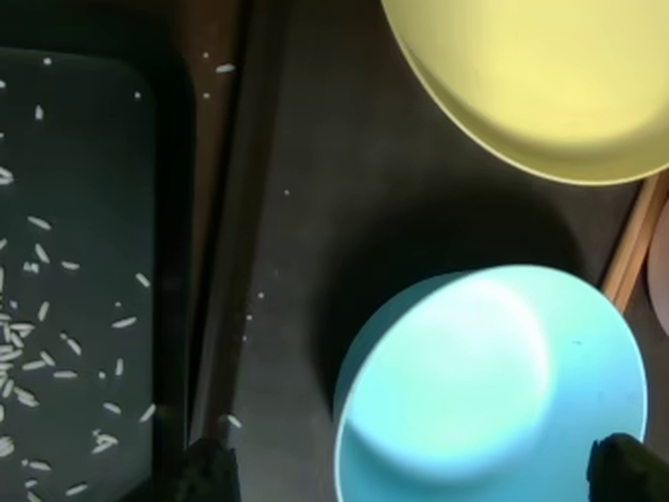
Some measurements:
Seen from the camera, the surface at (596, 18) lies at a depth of 9.8 inches.
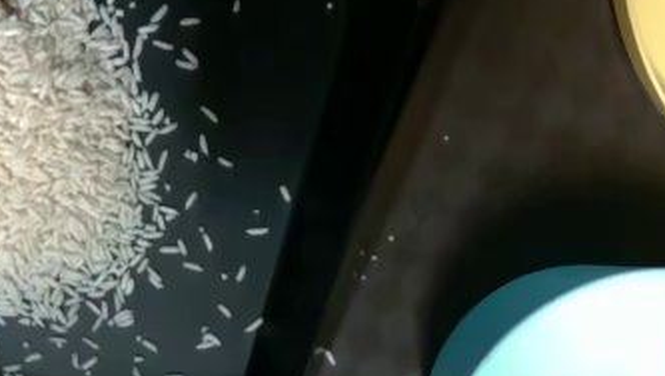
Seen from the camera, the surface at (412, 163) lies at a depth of 8.8 inches.
